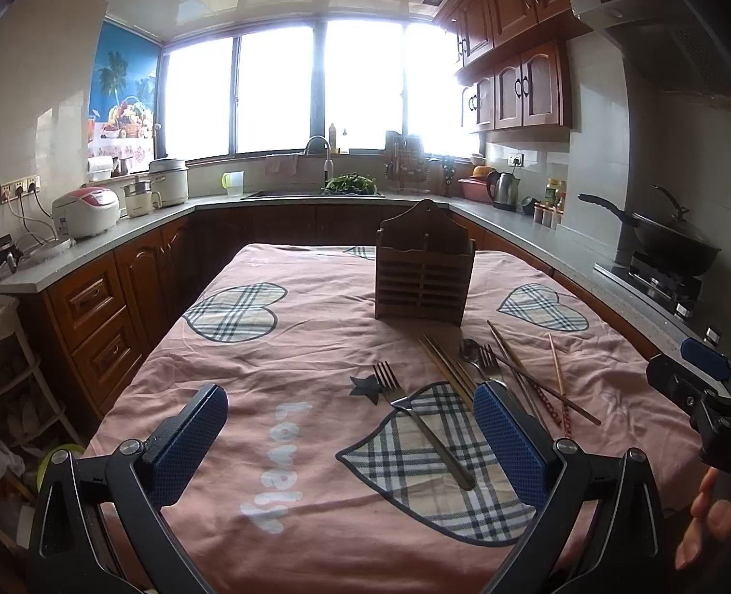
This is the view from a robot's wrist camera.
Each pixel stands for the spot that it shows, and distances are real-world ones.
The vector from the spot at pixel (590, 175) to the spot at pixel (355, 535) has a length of 1249 mm.
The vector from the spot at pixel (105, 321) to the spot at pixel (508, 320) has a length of 1226 mm.
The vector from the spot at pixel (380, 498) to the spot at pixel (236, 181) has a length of 1965 mm.
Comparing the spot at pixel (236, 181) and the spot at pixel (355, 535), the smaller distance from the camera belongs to the spot at pixel (355, 535).
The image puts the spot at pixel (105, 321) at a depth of 773 mm.
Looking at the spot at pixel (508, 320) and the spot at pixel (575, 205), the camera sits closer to the spot at pixel (508, 320).
